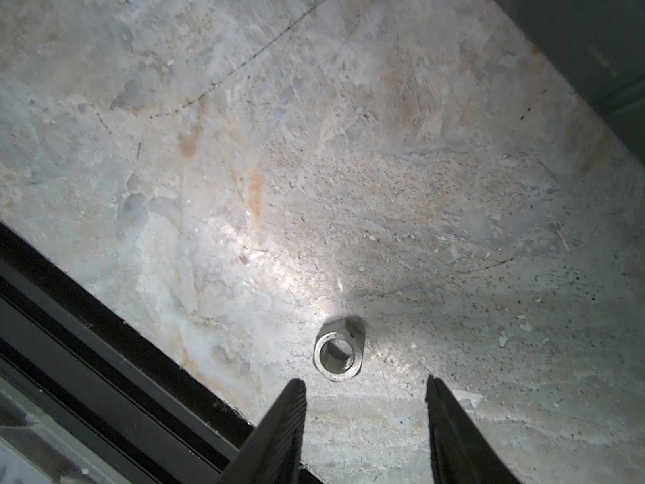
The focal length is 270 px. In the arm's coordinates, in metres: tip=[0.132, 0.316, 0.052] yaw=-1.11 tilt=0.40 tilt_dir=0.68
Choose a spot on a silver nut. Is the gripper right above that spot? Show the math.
Silver nut: at (338, 357)
Where the gripper would land: (366, 343)
Gap right in the image ~ -0.015 m
Gap up in the image ~ -0.007 m
Image right, in the arm's axes = (cos(yaw), sin(yaw)) = (cos(-1.11), sin(-1.11)) = (0.445, -0.896)
Image up, in the arm's axes = (-sin(yaw), cos(yaw)) = (0.896, 0.445)
Move = gap right * image right + gap up * image up = -0.015 * (0.445, -0.896) + (-0.007) * (0.896, 0.445) = (-0.013, 0.010) m
Goal = tip + move = (0.132, 0.316) + (-0.013, 0.010) = (0.119, 0.326) m
Distance to move = sqrt((-0.013)**2 + 0.010**2) = 0.016 m
Lined up (within 0.02 m)? 0.016 < 0.02, so yes
